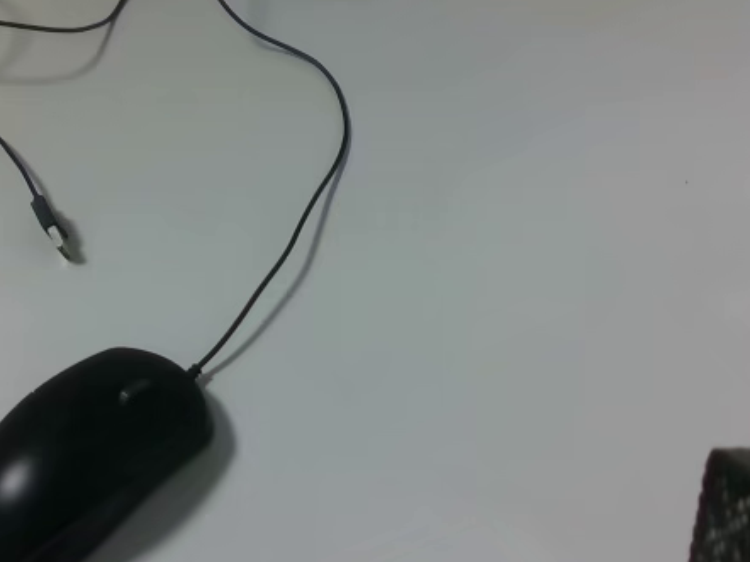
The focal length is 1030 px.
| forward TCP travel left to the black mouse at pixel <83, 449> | 0.221m |
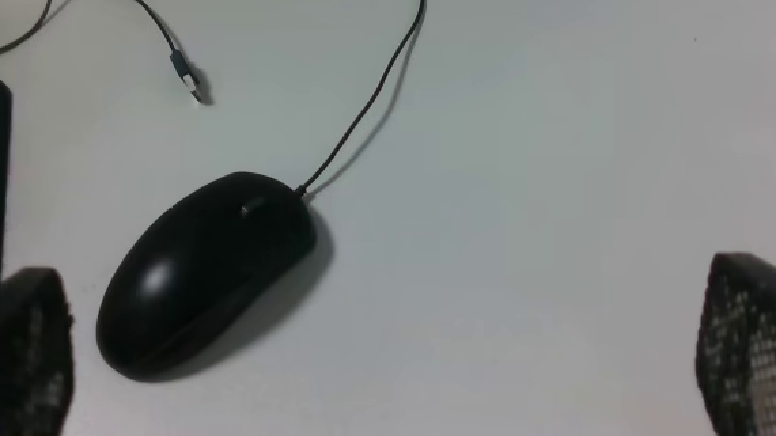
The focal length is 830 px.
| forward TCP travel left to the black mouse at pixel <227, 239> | 0.228m |
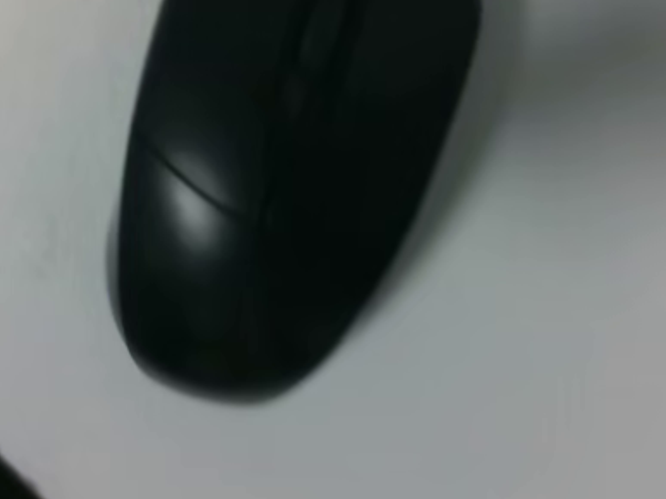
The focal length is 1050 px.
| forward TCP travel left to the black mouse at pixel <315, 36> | 0.079m |
